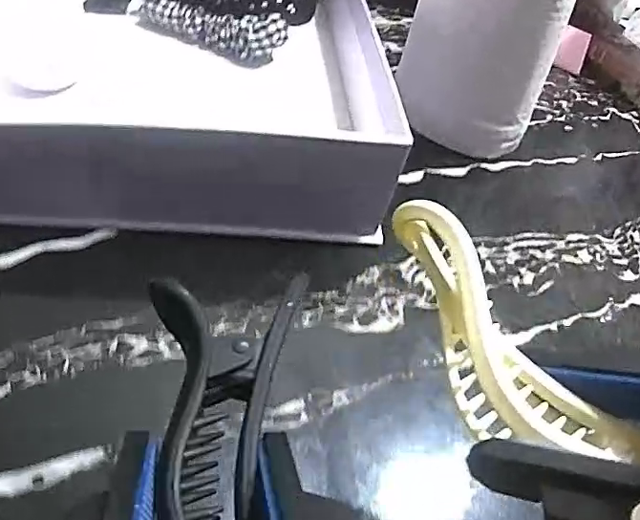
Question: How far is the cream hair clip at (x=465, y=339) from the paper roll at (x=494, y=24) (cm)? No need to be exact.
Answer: Just about 18 cm.

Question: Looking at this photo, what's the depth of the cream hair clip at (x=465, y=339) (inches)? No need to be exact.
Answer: Around 6 in.

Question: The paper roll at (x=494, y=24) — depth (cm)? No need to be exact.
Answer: Close to 26 cm.

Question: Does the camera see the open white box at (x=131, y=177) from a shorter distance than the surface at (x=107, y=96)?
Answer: Yes

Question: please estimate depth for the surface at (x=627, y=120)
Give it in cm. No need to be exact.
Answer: 41 cm.

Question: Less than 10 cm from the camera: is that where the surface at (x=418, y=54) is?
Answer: No

